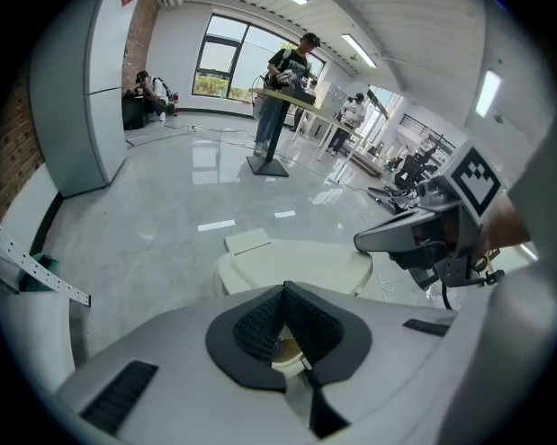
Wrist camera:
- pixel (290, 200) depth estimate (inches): 45.3
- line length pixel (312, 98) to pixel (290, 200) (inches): 33.6
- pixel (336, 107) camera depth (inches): 133.1
